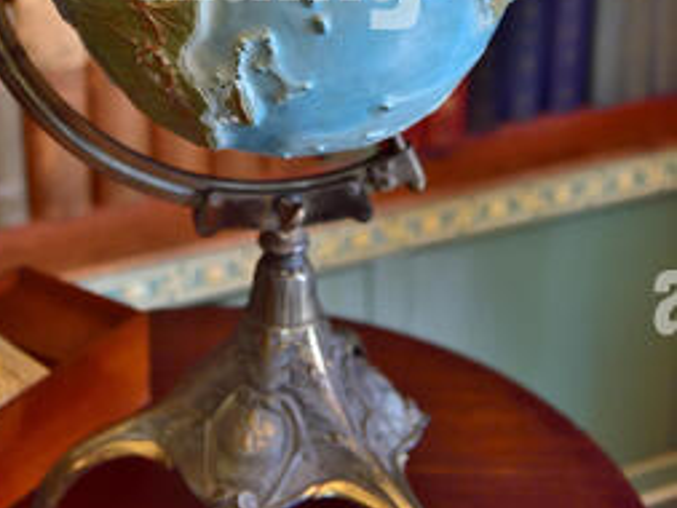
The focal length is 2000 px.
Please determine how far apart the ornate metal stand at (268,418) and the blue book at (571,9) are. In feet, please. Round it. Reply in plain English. 3 ft
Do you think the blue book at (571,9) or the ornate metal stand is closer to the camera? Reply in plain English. The ornate metal stand is nearer the lens.
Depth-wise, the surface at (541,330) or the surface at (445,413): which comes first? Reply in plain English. That would be the surface at (445,413).
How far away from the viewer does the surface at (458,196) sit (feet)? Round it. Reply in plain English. I'd estimate 7 ft.
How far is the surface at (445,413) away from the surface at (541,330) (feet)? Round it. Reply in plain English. Around 2 ft, point to point.
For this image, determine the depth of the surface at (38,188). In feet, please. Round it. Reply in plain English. Approximately 6 ft.
